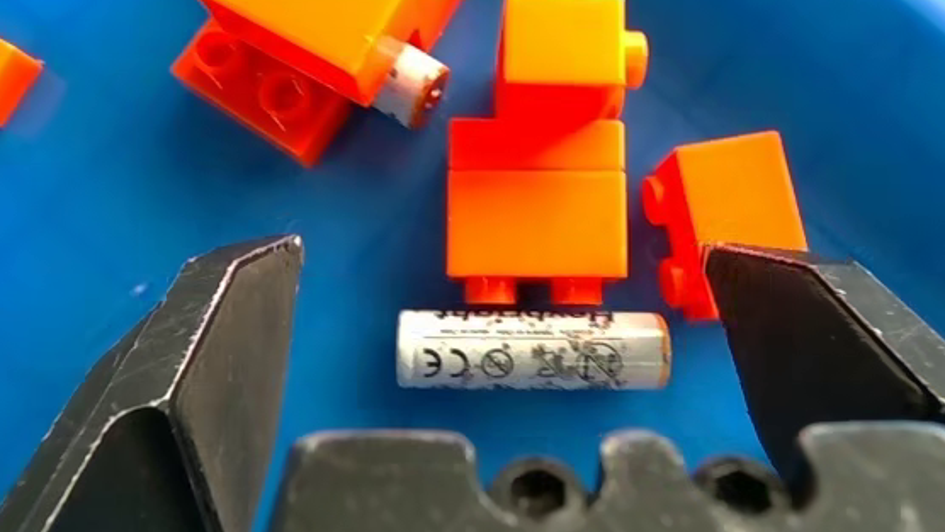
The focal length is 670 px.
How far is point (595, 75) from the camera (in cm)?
10.6
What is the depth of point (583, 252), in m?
0.117
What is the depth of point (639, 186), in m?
0.132
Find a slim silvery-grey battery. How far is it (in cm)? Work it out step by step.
Pixel: (534, 349)
Edges: (396, 349), (670, 351)
Apparent size = sqrt((670 - 396)^2 + (351 - 349)^2) = 274 px
True size ≈ 4.7 cm
Depth = focal length * true size / apparent size = 670 * 4.7 / 274 = 11.5 cm
